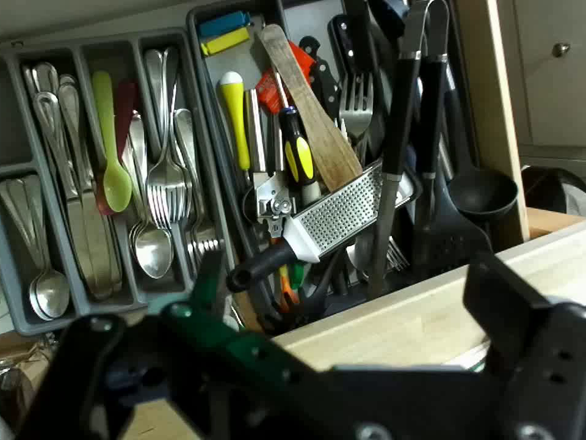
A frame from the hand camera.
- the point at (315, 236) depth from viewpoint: 561 millimeters.
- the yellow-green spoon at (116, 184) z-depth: 501 millimeters.
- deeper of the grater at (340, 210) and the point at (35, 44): The grater at (340, 210).
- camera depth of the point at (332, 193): 565 millimeters.
